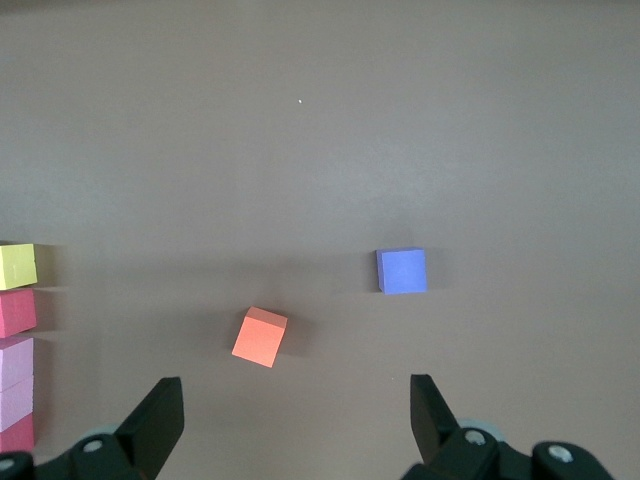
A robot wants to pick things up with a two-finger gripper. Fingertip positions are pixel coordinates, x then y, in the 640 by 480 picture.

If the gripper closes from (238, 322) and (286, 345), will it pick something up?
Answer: Yes

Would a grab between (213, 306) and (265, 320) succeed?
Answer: No

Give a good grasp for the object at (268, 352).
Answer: [[236, 326], [287, 343]]

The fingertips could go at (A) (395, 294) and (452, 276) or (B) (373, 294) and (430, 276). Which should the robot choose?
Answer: B

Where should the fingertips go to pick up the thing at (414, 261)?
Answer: [[396, 241], [398, 296]]

